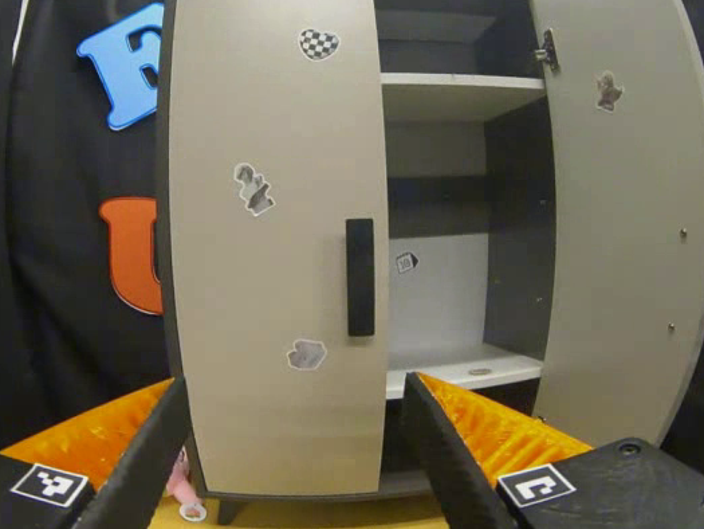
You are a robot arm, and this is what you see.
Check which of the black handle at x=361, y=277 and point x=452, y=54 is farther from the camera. point x=452, y=54
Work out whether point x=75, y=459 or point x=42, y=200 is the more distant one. point x=42, y=200
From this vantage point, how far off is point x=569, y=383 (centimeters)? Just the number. 48.4
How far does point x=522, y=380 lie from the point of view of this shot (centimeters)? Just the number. 61.7
